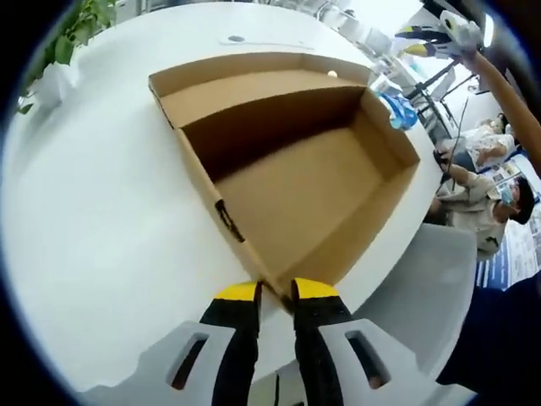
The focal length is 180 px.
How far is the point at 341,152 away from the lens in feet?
0.87

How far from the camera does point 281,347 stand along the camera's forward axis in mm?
161

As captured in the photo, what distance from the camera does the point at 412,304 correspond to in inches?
7.56

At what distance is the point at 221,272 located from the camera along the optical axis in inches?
6.64

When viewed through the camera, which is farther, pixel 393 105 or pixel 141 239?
pixel 393 105

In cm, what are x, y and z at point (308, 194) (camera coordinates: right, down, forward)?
(3.9, -0.9, 22.2)

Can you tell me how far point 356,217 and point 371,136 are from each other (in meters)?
0.16

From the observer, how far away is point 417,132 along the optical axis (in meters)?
0.47

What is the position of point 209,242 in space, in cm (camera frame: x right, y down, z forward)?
(-7.0, 4.2, 17.3)

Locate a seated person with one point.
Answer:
(499,194)

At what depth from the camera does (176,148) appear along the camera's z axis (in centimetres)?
18.6

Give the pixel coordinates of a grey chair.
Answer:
(413, 287)

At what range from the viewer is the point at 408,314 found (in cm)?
18.3

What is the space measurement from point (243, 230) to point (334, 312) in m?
0.13

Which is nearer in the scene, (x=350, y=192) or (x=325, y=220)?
(x=325, y=220)

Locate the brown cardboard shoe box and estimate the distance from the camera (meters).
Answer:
(313, 194), 0.224 meters

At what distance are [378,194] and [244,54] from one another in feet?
1.02

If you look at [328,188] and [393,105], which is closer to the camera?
[328,188]

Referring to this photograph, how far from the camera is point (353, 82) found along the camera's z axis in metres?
0.24

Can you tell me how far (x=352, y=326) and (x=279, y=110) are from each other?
18.6 cm
